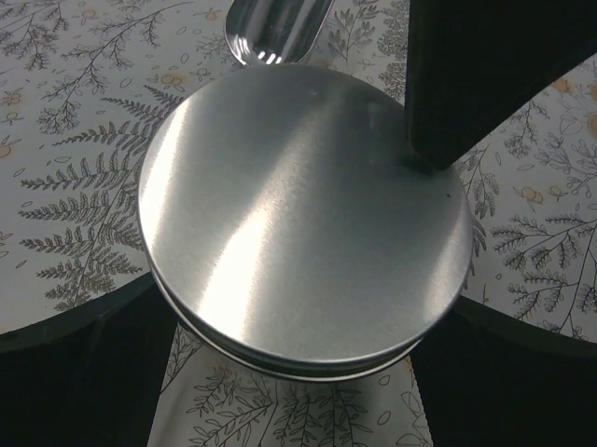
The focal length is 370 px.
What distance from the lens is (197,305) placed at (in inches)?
2.83

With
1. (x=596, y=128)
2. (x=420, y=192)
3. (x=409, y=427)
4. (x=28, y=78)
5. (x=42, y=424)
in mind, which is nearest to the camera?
(x=42, y=424)

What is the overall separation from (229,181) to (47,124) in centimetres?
19.1

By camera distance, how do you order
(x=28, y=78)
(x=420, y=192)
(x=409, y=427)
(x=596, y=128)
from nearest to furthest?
(x=420, y=192) → (x=409, y=427) → (x=28, y=78) → (x=596, y=128)

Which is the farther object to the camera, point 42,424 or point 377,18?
point 377,18

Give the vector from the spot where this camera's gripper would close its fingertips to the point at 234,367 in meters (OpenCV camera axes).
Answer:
(-0.024, 0.044, 0.012)

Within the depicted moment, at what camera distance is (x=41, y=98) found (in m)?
0.225

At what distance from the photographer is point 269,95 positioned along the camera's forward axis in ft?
0.328

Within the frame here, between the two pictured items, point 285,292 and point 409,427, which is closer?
point 285,292

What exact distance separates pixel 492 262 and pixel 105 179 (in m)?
0.220

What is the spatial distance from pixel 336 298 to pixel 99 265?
145 mm

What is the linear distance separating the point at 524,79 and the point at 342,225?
0.162 feet

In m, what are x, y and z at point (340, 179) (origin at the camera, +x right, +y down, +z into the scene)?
(0.012, -0.012, 0.089)

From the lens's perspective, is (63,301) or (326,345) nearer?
(326,345)

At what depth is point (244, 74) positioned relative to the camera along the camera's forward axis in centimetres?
10.3

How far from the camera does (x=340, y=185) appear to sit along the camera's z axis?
8.8 centimetres

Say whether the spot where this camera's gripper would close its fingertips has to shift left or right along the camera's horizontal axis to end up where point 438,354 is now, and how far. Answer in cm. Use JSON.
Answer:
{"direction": "right", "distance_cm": 4.4}

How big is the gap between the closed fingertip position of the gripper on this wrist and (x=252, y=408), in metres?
0.061

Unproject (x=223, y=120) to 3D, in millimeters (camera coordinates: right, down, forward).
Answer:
(-18, -28, 94)

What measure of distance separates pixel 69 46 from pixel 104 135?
0.293ft

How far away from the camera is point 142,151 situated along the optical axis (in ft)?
0.700

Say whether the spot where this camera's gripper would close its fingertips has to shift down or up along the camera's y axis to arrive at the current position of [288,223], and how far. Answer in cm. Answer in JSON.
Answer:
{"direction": "up", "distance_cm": 1.9}

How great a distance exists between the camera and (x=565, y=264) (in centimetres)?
20.7

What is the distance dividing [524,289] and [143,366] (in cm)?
19.2

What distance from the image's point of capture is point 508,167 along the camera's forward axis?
0.784 ft

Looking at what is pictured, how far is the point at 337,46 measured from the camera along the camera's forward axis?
28.2 centimetres

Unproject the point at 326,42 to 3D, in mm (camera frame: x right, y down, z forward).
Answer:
(27, -144, 283)
